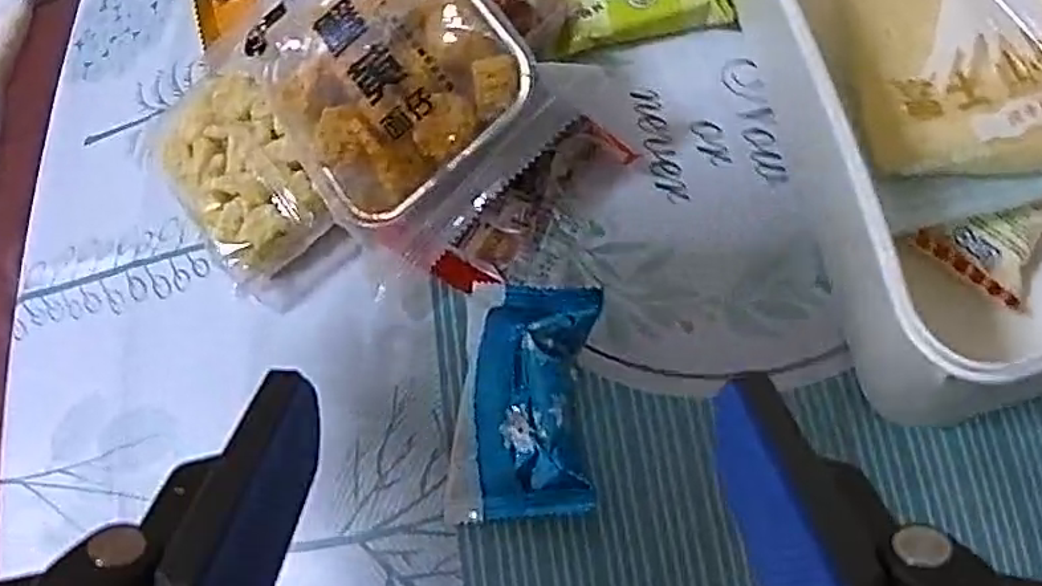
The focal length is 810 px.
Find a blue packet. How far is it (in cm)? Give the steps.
Location: (529, 399)
Edges: (531, 519), (538, 288)
Size in pixels = sqrt((538 - 531)^2 + (519 - 288)^2) = 231 px
Physical size: about 7.3 cm
Depth = focal length * physical size / size in pixels = 810 * 7.3 / 231 = 25.6 cm
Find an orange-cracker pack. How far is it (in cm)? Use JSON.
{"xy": [401, 85], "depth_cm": 27.0}
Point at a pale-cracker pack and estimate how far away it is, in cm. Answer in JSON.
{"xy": [235, 162], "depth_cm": 30.8}
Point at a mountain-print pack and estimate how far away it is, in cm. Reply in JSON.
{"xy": [989, 85], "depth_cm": 23.7}
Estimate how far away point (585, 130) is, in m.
0.291
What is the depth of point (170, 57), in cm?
39.8
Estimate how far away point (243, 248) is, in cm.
29.2
